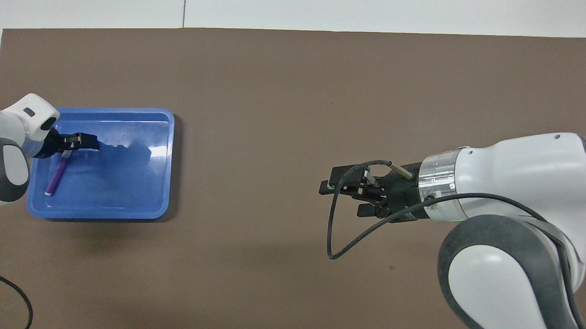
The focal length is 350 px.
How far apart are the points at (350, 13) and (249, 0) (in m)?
0.269
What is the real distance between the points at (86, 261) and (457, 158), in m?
0.874
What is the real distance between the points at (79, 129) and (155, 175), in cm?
23.4
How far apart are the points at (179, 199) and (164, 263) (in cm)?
15.3
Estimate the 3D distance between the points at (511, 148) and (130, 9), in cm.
100.2
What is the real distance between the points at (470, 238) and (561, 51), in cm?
87.8
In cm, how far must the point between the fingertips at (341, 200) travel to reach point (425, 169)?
18.3
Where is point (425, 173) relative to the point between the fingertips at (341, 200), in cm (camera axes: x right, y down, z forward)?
9.7, -4.7, -14.9
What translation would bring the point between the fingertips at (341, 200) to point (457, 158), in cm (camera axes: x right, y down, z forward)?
13.1, -6.4, -16.3
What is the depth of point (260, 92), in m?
0.912
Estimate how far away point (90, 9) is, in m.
0.936
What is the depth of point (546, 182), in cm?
33.8
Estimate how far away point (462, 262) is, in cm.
30.1
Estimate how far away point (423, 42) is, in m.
0.935
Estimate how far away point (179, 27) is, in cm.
92.8
